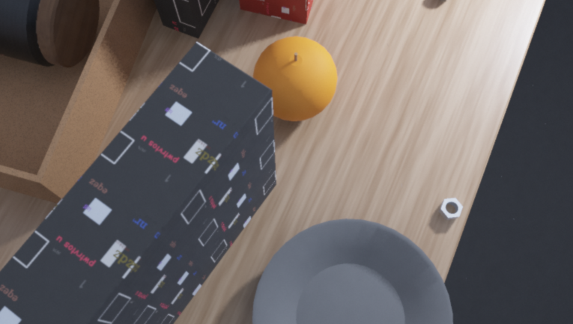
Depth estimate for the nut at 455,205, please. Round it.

Roughly 50 centimeters.

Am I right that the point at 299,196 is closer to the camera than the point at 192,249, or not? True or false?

False.

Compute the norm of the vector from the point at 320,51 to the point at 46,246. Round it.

Roughly 27 centimeters.

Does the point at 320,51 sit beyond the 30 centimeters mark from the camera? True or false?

True.

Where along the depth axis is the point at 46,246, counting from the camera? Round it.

Roughly 30 centimeters.

